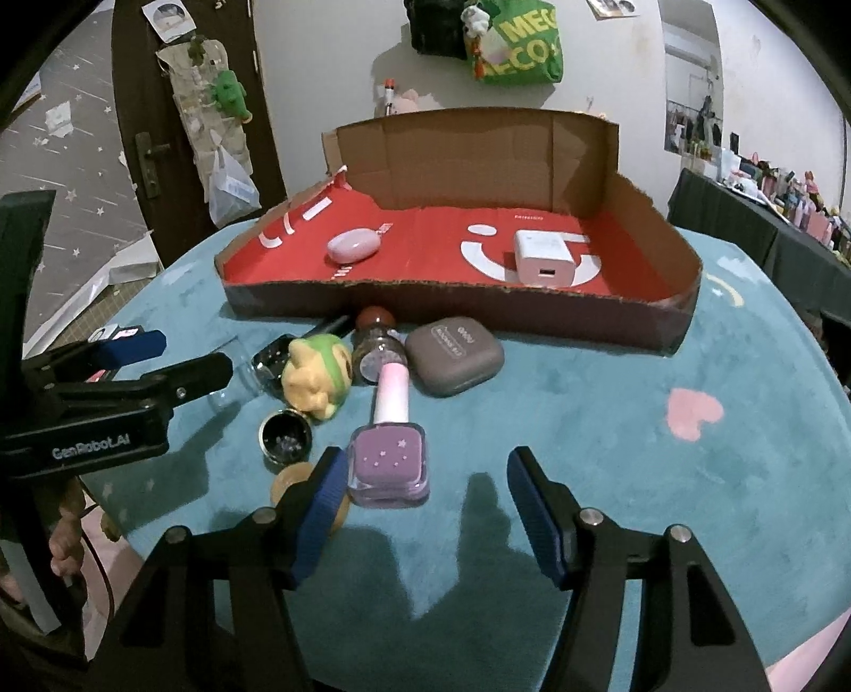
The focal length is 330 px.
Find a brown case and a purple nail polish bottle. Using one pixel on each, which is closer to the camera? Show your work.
Brown case: at (453, 354), depth ≈ 17.7 cm
Purple nail polish bottle: at (388, 477), depth ≈ 13.0 cm
Comparison: 13.0 < 17.7
Closer to the camera: purple nail polish bottle
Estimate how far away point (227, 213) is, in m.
0.98
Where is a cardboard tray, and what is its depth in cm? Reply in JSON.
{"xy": [465, 157], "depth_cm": 34.7}
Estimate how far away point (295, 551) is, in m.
0.06
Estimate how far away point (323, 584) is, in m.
0.11
